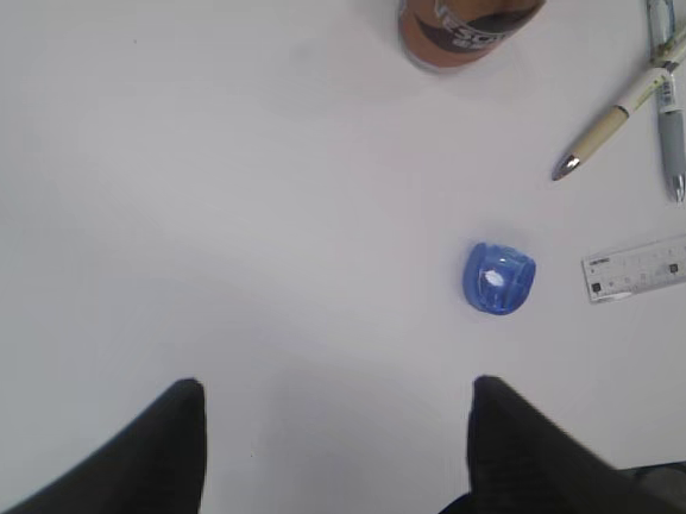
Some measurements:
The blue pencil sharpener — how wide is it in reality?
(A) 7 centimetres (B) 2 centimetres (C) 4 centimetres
C
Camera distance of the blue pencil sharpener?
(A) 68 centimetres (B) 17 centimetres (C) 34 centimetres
C
